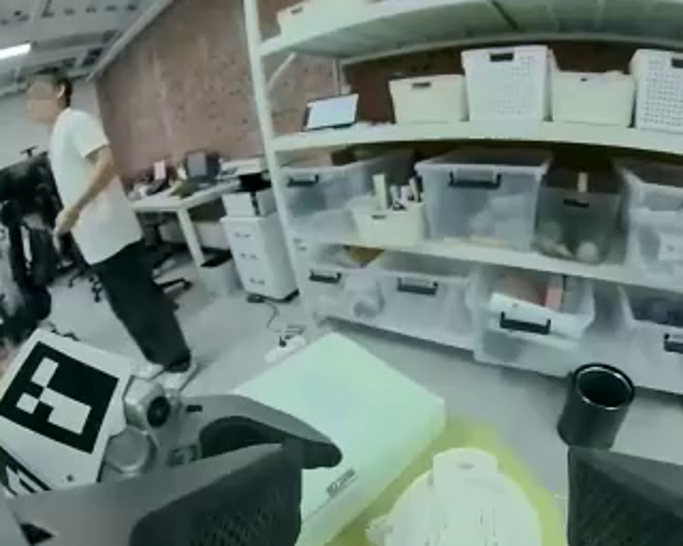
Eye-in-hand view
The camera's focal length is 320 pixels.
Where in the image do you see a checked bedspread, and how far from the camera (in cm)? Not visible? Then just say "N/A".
N/A
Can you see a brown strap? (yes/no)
No
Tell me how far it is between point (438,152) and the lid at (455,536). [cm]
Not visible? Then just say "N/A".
172.3cm
